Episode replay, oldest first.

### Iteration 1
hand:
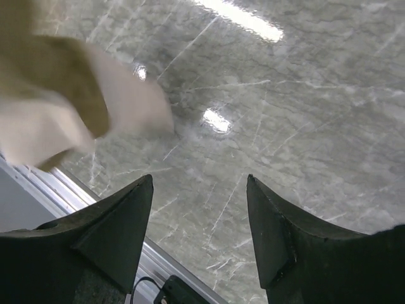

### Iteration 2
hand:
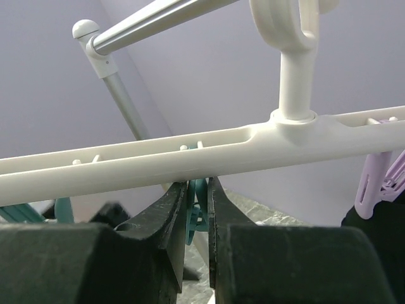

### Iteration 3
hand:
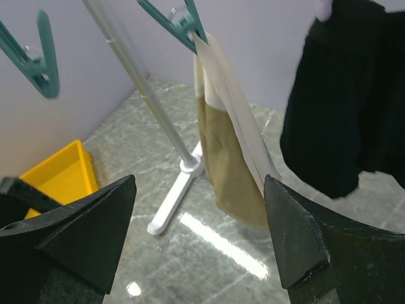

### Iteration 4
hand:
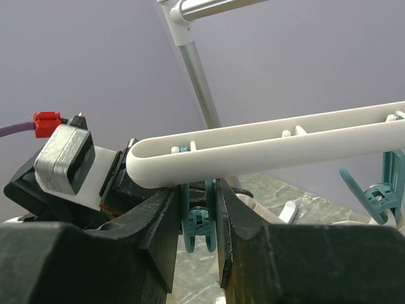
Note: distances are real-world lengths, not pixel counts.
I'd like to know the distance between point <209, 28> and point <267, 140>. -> 60.5 centimeters.
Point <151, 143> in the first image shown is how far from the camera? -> 31.7 centimeters.
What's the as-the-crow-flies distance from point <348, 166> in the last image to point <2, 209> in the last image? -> 85.6 centimeters.
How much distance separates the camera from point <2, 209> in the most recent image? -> 63.1 centimeters.
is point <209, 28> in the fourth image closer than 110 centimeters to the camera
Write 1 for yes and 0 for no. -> 1
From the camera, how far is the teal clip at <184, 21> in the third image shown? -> 16.2 centimeters.
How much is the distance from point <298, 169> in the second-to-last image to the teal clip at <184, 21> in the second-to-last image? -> 22.8 centimeters.
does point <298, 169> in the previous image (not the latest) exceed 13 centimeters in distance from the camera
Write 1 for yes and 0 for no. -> 1
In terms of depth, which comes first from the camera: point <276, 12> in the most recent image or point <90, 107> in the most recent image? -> Point <276, 12> in the most recent image.
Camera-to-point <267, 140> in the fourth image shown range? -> 11.5 centimeters.
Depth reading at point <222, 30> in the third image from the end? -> 48.3 centimeters.
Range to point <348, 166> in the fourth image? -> 55.5 centimeters.
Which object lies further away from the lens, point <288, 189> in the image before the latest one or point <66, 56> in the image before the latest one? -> Point <66, 56> in the image before the latest one.
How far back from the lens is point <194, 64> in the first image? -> 27.1 centimeters.
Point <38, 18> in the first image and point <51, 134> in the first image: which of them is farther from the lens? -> Point <38, 18> in the first image.
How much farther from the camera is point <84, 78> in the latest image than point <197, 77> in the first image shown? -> 40.4 centimeters.
